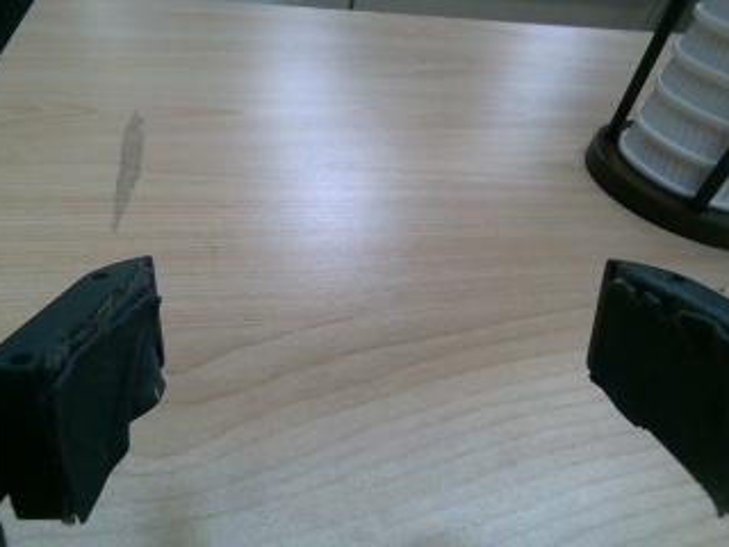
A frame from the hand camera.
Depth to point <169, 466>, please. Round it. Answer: approximately 12 cm
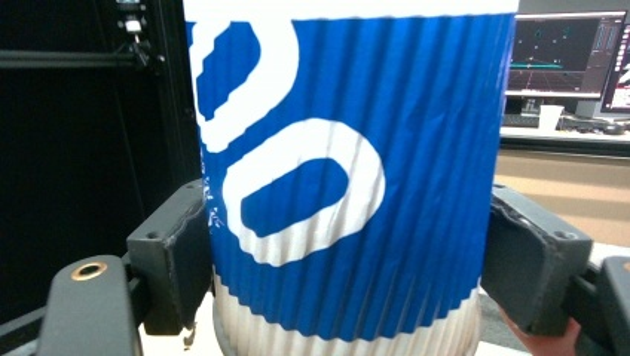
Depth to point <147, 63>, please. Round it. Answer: approximately 107 cm
